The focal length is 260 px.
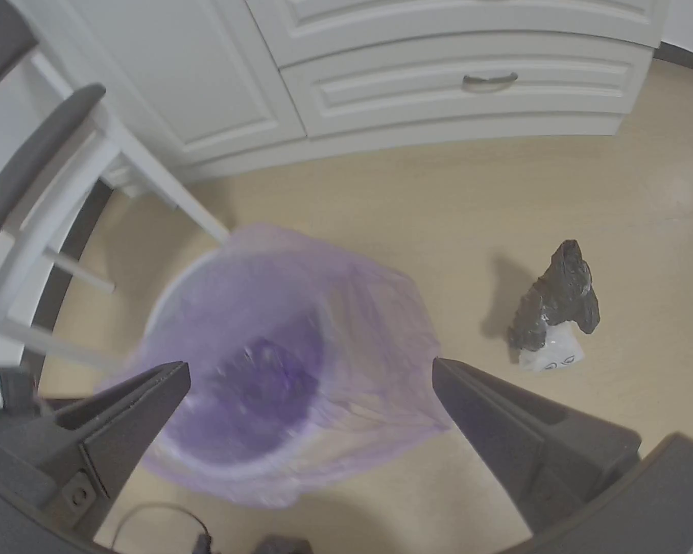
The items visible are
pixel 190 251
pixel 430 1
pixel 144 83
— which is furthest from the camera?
pixel 190 251

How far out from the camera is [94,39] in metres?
0.239

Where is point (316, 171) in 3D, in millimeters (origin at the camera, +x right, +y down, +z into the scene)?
(-69, -260, 616)

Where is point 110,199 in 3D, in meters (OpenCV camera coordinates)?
(-1.038, -0.307, 0.847)

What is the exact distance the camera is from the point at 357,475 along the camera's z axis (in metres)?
0.368

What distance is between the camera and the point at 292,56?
0.363 metres

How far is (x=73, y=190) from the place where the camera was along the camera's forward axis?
0.698 ft

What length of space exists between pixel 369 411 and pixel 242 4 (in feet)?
2.223

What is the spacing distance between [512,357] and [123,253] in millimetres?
1035

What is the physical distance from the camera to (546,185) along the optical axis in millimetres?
471

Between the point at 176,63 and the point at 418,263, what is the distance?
24.26 inches

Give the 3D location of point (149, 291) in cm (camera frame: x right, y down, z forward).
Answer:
(-51.3, 5.6, 58.5)

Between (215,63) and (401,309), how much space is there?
573mm

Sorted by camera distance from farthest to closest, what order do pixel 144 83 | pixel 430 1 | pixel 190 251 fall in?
pixel 190 251, pixel 144 83, pixel 430 1

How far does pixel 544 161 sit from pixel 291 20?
23.07 inches

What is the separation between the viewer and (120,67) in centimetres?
31.8

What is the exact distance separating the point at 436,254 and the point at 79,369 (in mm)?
1010

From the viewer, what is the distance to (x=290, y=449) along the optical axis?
18.4 centimetres

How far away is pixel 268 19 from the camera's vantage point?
0.293 metres

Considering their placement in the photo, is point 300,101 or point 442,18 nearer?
point 442,18

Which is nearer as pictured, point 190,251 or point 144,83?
point 144,83

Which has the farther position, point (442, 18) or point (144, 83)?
point (144, 83)

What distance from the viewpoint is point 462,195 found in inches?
19.91
